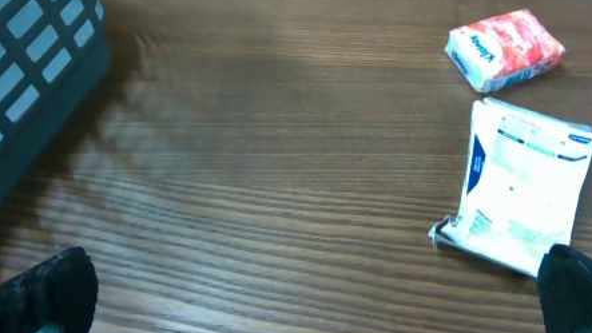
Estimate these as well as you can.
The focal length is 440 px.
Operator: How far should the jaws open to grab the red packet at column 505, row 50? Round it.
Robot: Approximately 3 in
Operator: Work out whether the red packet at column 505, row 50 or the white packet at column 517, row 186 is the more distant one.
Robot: The red packet
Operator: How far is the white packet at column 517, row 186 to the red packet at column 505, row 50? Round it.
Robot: Approximately 4 in
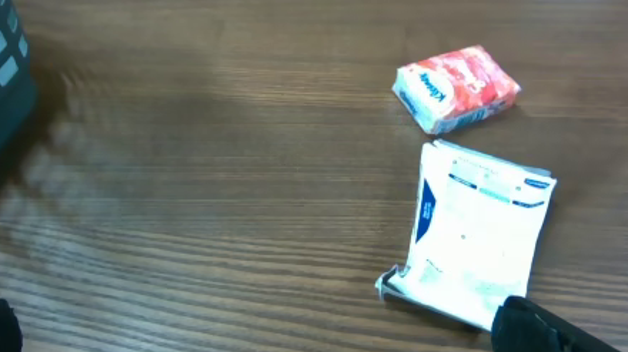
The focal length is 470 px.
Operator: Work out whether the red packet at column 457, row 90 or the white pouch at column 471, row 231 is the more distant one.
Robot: The red packet
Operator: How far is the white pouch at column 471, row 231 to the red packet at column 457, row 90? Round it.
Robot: Approximately 4 in
